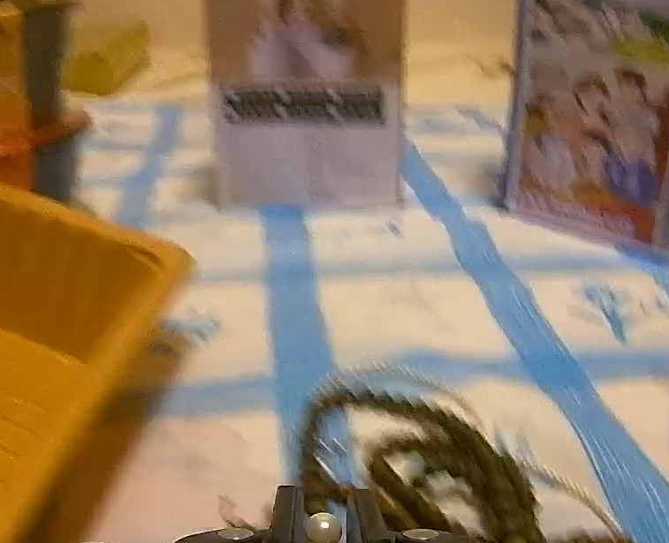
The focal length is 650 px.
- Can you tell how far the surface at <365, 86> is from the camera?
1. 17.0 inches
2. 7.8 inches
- 1.
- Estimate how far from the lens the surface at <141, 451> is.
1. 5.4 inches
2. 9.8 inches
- 2.
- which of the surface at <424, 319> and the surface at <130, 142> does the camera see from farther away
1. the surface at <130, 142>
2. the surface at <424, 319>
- 1.
